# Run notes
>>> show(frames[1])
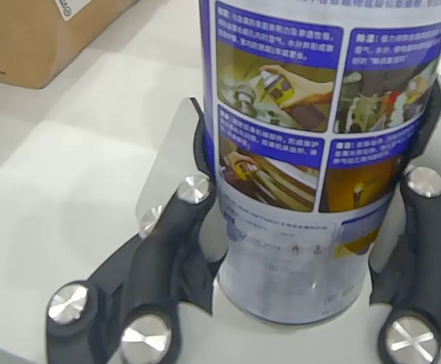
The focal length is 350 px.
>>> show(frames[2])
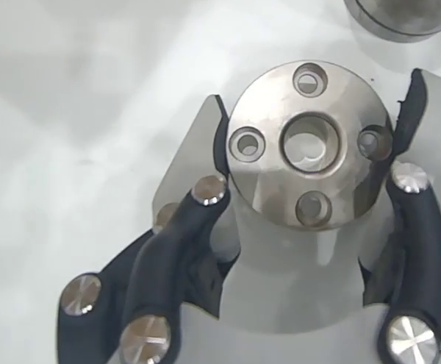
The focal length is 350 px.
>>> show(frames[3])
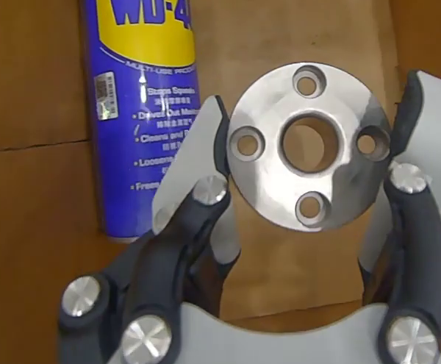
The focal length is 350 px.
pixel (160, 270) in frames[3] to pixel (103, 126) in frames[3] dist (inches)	5.7
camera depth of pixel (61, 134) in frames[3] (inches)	7.6
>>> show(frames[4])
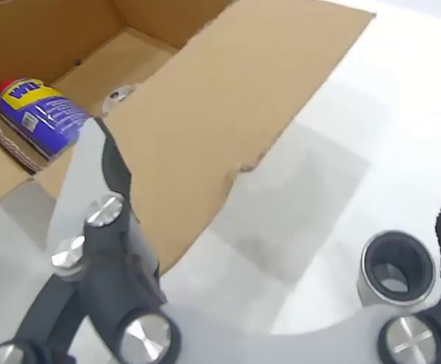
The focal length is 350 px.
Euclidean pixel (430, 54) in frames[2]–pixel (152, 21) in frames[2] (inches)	4.4
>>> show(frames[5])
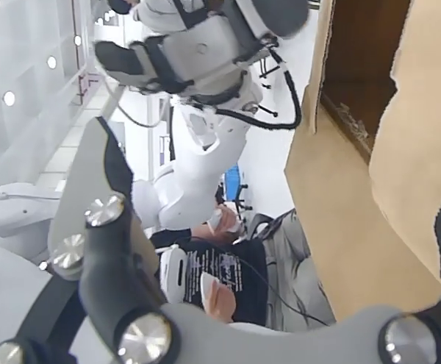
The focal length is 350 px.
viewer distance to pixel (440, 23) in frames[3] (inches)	6.9
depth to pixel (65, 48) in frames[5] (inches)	317.7
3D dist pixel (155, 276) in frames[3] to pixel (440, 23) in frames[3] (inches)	8.0
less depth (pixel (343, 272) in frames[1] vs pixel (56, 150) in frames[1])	pixel (343, 272) in frames[1]
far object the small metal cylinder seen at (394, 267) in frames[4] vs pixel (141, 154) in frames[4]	small metal cylinder seen at (394, 267) in frames[4]
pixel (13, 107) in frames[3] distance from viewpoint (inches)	6.1
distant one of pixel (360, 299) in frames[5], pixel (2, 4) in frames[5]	pixel (2, 4) in frames[5]
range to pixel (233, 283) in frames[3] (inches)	11.0
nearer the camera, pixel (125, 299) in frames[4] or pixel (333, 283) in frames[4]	pixel (125, 299) in frames[4]
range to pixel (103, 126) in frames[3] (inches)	8.1
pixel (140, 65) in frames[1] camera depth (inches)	10.8
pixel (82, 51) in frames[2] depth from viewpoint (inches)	5.5
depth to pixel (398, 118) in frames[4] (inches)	14.4
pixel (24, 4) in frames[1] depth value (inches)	9.0
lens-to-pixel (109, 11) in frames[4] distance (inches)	20.5
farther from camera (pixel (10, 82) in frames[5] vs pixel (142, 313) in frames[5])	pixel (10, 82) in frames[5]
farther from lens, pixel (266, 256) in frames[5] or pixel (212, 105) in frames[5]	pixel (266, 256) in frames[5]
